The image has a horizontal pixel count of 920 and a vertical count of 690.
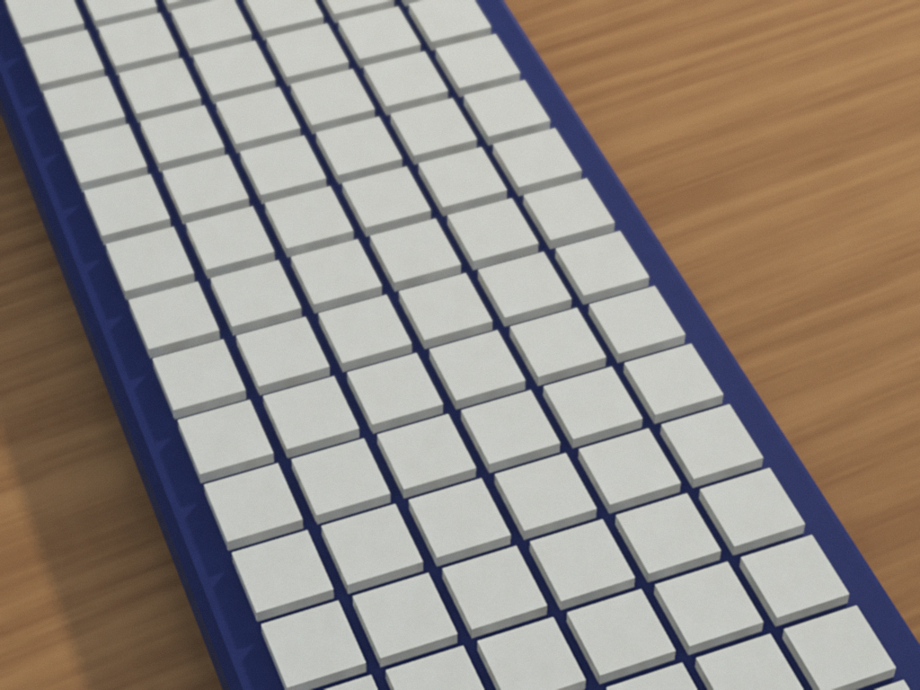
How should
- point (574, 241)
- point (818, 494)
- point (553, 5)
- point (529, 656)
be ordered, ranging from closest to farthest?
point (529, 656), point (818, 494), point (574, 241), point (553, 5)

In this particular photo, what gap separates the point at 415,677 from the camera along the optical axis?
43.9cm

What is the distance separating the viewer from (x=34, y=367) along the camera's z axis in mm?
516

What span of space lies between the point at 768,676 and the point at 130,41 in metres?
0.24

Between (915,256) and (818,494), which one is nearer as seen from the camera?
(818,494)

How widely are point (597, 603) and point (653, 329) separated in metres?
0.08

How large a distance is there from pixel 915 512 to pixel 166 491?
15.9 cm

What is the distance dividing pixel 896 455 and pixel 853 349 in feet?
0.11

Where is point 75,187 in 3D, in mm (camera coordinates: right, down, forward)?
(-90, -37, 537)

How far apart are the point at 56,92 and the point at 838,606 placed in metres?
0.23

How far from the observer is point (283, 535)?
466 millimetres

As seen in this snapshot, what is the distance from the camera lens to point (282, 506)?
1.533 feet

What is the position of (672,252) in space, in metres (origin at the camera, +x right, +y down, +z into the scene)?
(0.051, -0.022, 0.543)

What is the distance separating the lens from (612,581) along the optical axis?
17.90 inches

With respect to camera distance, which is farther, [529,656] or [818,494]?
[818,494]

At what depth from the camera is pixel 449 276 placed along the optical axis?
51.7cm

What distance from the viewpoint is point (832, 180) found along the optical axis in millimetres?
561

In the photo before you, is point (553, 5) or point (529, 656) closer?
point (529, 656)

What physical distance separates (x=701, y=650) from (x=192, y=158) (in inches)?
7.03

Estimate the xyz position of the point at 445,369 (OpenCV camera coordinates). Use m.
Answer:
(-0.003, 0.005, 0.494)

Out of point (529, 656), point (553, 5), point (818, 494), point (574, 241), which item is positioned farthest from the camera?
point (553, 5)

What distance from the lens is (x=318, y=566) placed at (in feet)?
1.50

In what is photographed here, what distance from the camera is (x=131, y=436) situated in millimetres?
487
